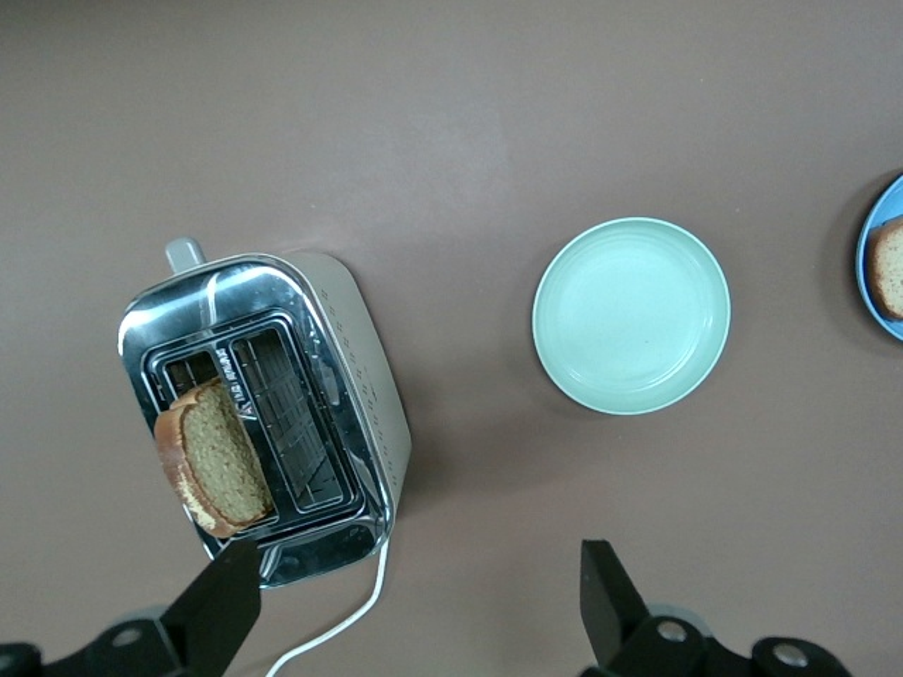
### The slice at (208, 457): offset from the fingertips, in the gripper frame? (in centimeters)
16.1 cm to the left, 3.4 cm down, 20.9 cm forward

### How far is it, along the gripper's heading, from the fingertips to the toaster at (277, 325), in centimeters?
around 22.5 cm

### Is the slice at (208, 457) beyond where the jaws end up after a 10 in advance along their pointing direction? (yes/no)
no

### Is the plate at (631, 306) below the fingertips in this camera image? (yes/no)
no

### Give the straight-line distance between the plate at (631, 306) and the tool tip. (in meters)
around 0.450 m

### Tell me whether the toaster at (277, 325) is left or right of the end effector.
left

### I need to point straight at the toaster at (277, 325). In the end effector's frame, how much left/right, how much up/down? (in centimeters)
11.6 cm to the left, 5.6 cm up

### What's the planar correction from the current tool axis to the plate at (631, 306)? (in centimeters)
18.9 cm to the right, 6.6 cm up

